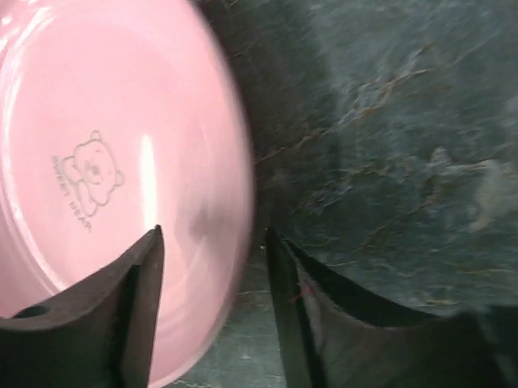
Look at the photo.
Input: Can you tell how far the pink plate @ 92,124 is from the camera, in m?
Output: 0.184 metres
Input: gripper to the pink plate @ 92,124: go left or go right?
Output: left
